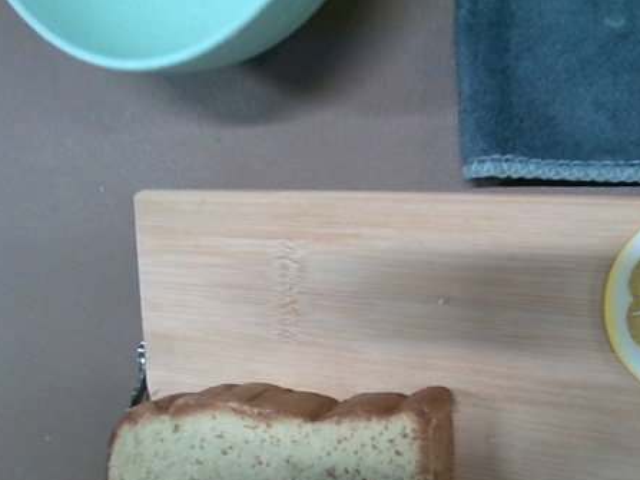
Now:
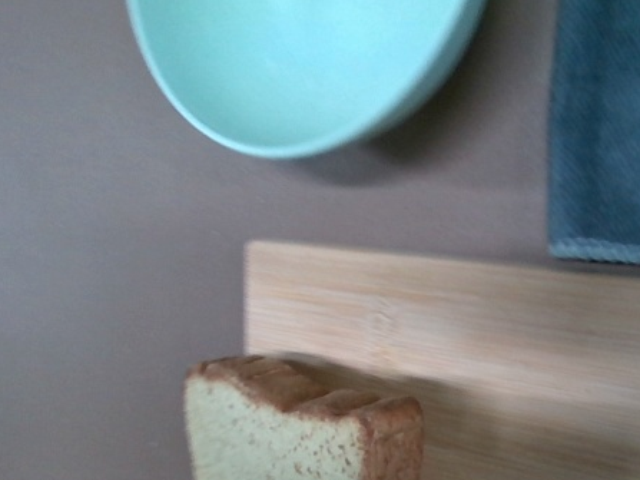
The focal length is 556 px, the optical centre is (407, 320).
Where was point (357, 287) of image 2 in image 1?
[259, 231]
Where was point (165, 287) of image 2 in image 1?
[47, 256]
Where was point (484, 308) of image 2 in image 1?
[398, 242]
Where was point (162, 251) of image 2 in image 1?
[41, 215]
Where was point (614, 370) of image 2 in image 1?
[540, 296]
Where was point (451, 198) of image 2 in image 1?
[357, 127]
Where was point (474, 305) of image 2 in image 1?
[387, 240]
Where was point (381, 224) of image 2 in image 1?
[283, 162]
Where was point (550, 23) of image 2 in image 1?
out of view
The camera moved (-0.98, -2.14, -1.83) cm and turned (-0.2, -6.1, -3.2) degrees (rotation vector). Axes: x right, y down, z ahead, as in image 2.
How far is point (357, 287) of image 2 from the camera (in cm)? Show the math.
Match in image 1: (259, 231)
Lens distortion: small
Corrected for the turn = (259, 231) rotated by (0.2, 6.1, 3.2) degrees = (326, 225)
Parallax in y = 225 - 287 = -62 px
Pixels from centre = 225 - 320 = -95 px
Depth = (focal length * move down - pixels from centre * move ahead) / parallax = (556 * (-2.14) - (-95) * (-1.83)) / (-62) = (-1189.84 - 173.85) / (-62) = -1363.69 / (-62) = 22.0 cm
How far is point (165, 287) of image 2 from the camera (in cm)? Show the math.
Match in image 1: (47, 256)
Lens distortion: small
Corrected for the turn = (47, 256) rotated by (0.2, 6.1, 3.2) degrees = (130, 241)
Parallax in y = 241 - 287 = -46 px
Pixels from centre = 241 - 320 = -79 px
Depth = (focal length * move down - pixels from centre * move ahead) / parallax = (556 * (-2.14) - (-79) * (-1.83)) / (-46) = (-1189.84 - 144.57) / (-46) = -1334.41 / (-46) = 29.0 cm
